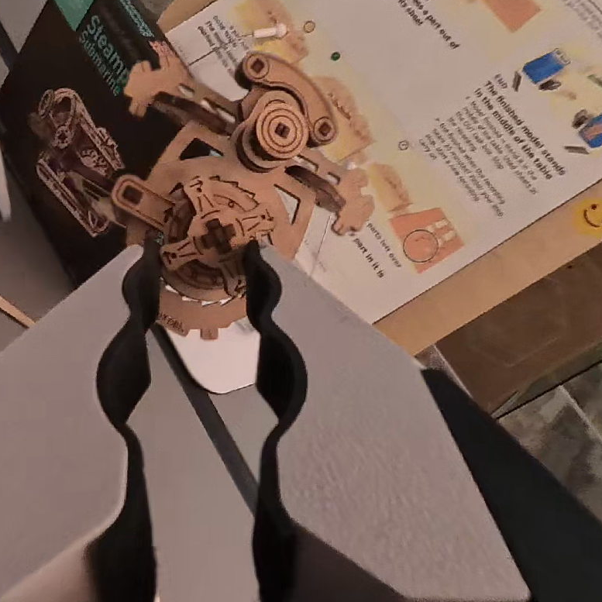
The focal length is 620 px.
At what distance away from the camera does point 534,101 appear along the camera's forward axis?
0.422 meters

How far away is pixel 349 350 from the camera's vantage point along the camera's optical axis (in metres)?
0.101

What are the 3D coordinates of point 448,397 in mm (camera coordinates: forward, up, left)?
(93, -14, -20)

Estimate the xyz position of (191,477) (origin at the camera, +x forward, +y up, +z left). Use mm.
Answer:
(444, -128, 81)

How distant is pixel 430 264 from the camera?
42.7 cm

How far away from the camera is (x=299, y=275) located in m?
0.120

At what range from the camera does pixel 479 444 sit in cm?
8.6

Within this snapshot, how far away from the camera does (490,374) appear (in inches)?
110.58

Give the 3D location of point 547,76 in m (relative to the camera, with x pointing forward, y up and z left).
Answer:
(0.422, 0.142, -0.152)

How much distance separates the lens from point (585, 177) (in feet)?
1.343

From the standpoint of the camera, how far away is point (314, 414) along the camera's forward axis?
88 millimetres

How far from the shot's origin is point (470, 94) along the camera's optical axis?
17.03 inches
